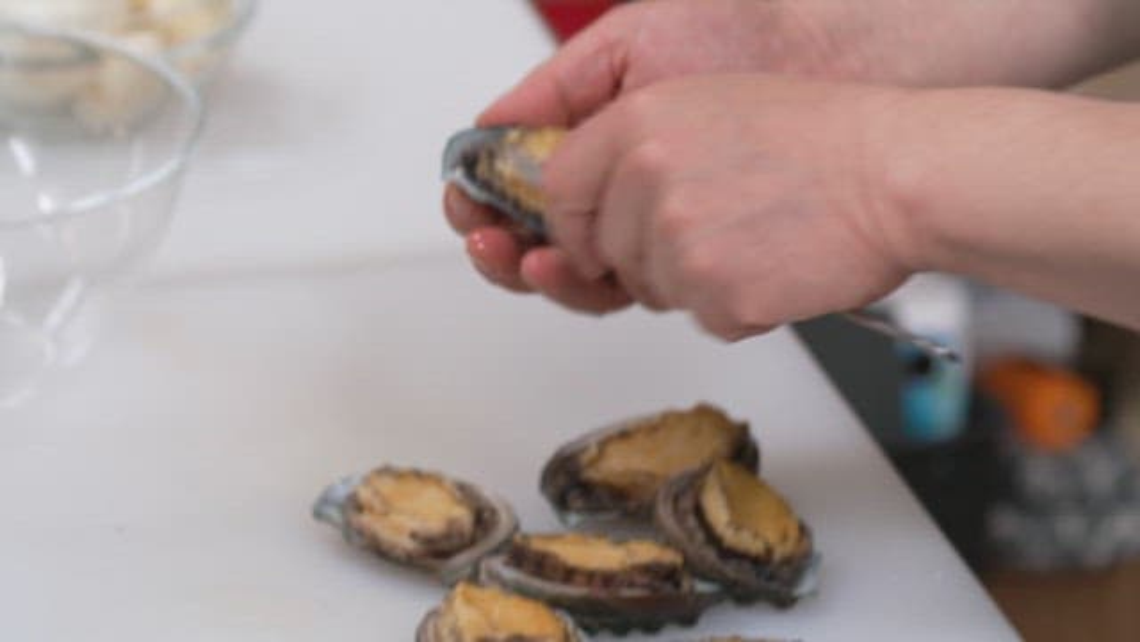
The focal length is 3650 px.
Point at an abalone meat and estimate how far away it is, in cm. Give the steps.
Location: (602, 580)
Edges: (483, 560), (718, 600)
Size in pixels = sqrt((718 - 483)**2 + (600 - 560)**2) = 238 px
Real size ~ 7.5 cm
Distance from the camera = focal length * real size / size in pixels = 3650 * 7.5 / 238 = 115.0 cm
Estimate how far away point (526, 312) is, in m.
1.36
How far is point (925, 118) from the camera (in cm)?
115.1
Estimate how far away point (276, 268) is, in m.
1.38
